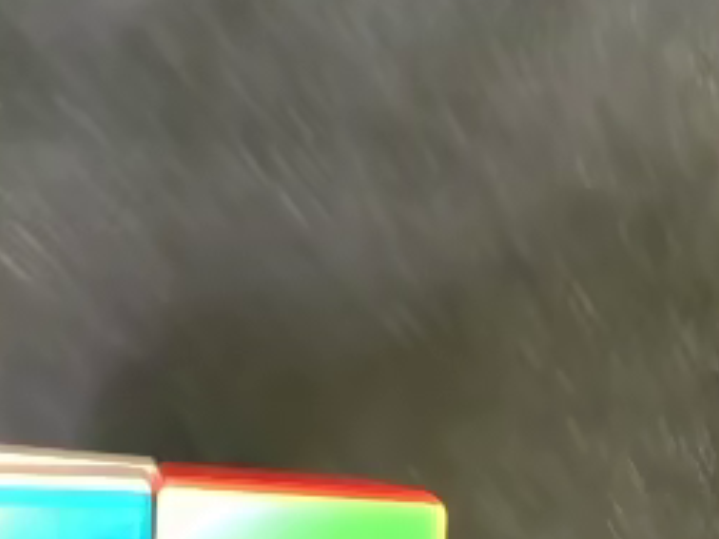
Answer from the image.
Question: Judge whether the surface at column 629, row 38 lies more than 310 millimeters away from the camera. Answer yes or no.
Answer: No

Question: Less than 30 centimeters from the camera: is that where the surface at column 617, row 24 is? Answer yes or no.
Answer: Yes

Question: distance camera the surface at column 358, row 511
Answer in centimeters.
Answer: 9.0 centimeters

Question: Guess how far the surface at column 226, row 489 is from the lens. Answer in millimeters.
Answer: 88 millimeters

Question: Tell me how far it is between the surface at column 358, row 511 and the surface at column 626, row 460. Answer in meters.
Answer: 0.105 meters

